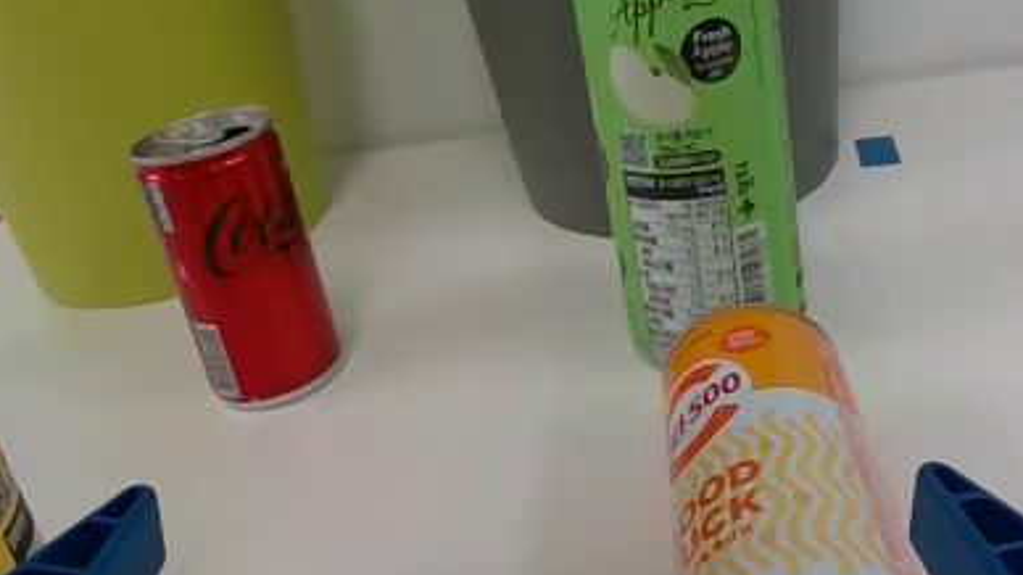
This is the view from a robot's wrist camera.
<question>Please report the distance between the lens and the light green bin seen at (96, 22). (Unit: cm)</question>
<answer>44.9 cm</answer>
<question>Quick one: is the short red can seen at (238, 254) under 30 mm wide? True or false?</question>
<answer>False</answer>
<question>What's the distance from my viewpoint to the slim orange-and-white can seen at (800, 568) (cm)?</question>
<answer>19.9 cm</answer>
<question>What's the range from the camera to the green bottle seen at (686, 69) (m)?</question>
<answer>0.311 m</answer>
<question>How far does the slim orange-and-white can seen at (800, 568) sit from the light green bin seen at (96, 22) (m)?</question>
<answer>0.380 m</answer>
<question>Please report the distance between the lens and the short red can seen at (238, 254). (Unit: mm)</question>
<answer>367 mm</answer>
